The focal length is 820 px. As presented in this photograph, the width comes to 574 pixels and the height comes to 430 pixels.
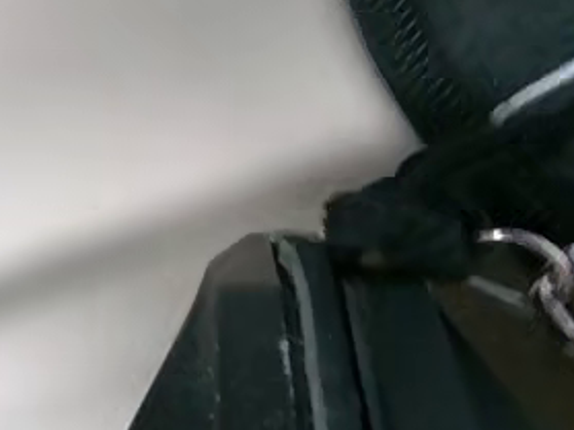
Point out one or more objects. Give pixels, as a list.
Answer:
- black zipper pull cord (404,227)

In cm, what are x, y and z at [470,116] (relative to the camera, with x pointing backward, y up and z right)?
(-10.2, 1.2, 2.3)

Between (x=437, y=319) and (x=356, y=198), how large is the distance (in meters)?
0.016

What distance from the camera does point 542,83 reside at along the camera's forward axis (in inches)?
4.04

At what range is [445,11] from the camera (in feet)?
0.355

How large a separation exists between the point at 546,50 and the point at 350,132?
0.028 m

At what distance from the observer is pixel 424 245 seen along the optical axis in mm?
76

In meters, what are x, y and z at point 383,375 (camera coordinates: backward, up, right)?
(-0.067, -0.013, 0.008)

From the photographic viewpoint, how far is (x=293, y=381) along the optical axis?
65mm

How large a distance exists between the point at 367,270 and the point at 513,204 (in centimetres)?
3.0

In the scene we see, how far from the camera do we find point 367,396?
0.213 ft

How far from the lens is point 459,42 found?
106 mm

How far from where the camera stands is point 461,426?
2.52 inches

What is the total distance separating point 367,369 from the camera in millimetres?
67
